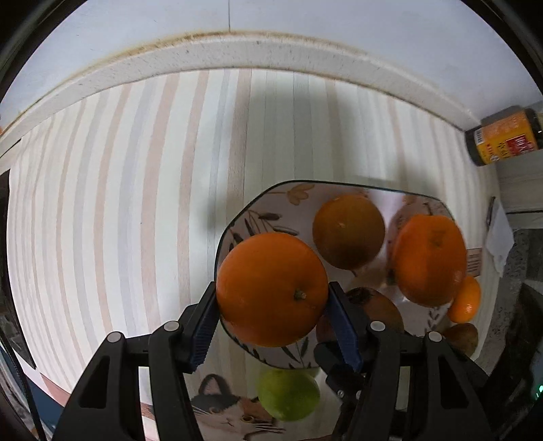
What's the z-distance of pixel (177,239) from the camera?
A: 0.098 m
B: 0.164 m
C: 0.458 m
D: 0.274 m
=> B: 0.164 m
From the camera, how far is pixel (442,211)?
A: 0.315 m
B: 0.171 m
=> B: 0.171 m
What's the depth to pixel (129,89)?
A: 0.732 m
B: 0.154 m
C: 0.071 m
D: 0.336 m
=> B: 0.154 m
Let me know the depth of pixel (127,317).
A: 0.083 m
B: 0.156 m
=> B: 0.156 m
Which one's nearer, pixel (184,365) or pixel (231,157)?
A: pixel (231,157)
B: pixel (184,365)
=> B: pixel (184,365)
